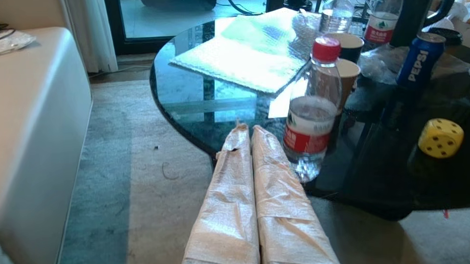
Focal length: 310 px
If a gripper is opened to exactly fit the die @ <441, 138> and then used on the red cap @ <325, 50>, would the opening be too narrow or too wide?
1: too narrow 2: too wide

2

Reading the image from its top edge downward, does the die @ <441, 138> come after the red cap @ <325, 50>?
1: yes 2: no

1

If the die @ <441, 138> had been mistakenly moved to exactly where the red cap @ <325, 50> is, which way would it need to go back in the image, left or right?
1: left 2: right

2

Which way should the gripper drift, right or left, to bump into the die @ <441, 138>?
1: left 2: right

2

